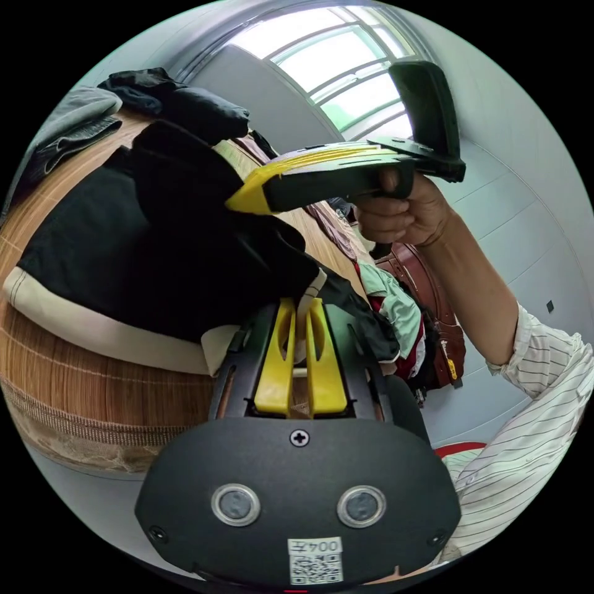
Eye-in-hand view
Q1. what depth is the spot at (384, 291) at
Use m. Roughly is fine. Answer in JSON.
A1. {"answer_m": 0.99}

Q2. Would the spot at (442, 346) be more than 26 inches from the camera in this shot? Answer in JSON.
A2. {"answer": true}

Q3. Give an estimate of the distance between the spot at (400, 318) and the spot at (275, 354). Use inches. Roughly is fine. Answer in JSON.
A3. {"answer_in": 39}

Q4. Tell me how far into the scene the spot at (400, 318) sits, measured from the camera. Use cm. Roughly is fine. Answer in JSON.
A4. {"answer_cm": 89}

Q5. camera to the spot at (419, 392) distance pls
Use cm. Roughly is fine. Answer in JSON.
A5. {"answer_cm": 114}

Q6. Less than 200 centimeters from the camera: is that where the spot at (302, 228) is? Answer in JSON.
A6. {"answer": true}

